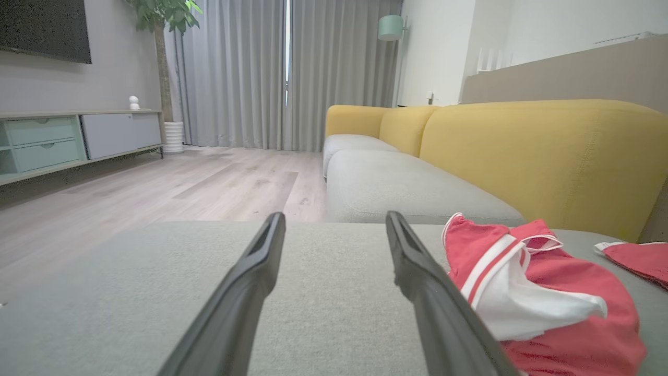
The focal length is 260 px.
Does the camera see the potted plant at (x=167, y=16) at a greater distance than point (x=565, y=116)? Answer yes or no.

Yes.

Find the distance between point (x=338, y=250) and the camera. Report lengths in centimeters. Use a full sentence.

Point (x=338, y=250) is at a depth of 38.8cm.

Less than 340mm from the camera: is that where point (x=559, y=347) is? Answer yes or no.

Yes.

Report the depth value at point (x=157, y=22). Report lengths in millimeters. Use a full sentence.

The depth of point (x=157, y=22) is 2605mm.

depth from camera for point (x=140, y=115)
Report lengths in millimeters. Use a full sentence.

Measured from the camera, point (x=140, y=115) is 2261mm away.

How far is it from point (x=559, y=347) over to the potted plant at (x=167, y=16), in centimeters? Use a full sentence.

In the real scene, point (x=559, y=347) and the potted plant at (x=167, y=16) are separated by 363.5cm, point to point.

